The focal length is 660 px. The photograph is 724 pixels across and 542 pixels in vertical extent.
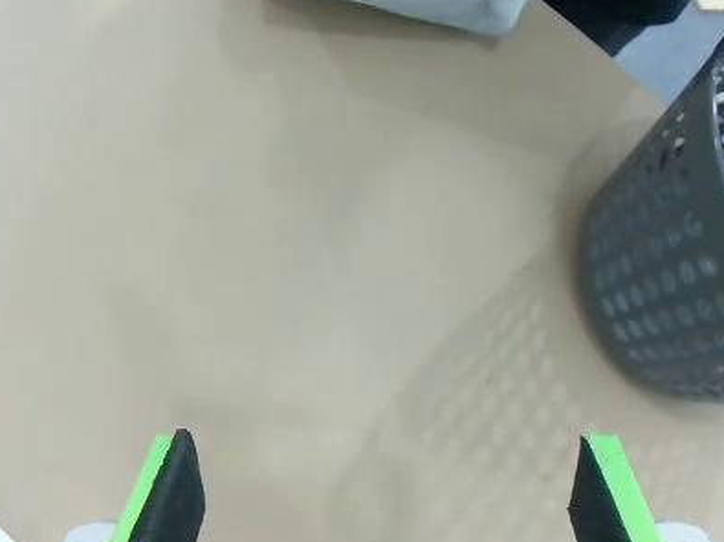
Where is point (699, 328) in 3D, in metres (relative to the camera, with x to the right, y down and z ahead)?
(0.190, 0.033, 0.342)

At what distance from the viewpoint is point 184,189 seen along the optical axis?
1.465 feet

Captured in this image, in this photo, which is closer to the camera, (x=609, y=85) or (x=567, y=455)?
(x=567, y=455)

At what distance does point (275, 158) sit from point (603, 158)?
0.26m

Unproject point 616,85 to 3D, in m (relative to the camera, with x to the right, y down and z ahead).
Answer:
(0.222, -0.163, 0.537)

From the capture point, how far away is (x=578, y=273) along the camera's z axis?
485 mm

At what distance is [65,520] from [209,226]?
22.1 centimetres

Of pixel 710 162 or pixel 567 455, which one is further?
pixel 567 455

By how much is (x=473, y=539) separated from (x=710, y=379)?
0.19 metres

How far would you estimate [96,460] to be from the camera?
39.4 centimetres

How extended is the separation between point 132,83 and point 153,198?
9.4 cm

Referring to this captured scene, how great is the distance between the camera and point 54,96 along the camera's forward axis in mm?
445

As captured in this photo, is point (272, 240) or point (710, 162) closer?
point (710, 162)

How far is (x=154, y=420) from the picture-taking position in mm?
407

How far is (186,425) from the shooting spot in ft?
1.34

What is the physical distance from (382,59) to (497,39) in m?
0.10

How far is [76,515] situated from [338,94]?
13.73 inches

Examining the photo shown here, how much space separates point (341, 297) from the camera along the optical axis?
0.45m

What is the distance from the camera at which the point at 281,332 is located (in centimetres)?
43.5

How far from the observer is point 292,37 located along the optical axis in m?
0.49

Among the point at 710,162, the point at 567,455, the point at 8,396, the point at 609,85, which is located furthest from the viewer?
the point at 609,85

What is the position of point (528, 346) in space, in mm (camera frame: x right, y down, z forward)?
(119, 55, 463)

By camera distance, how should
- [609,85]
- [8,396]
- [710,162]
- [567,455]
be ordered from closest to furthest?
[710,162]
[8,396]
[567,455]
[609,85]
